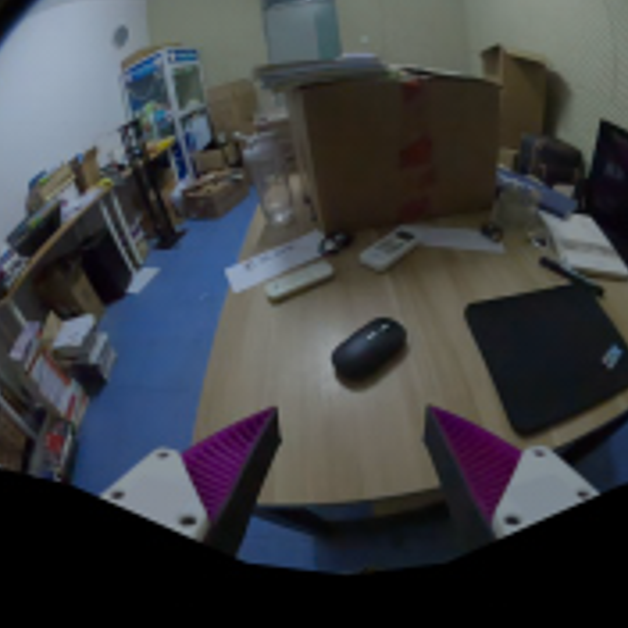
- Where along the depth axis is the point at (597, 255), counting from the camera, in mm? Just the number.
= 416
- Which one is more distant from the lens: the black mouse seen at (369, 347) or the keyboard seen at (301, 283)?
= keyboard
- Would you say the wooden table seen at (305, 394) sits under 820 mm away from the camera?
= yes
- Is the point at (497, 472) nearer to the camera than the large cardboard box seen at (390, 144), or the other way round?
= point at (497, 472)
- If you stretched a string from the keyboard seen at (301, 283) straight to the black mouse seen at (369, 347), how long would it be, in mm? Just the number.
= 191
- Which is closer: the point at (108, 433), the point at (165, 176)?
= point at (108, 433)
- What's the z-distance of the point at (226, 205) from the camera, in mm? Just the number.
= 2623
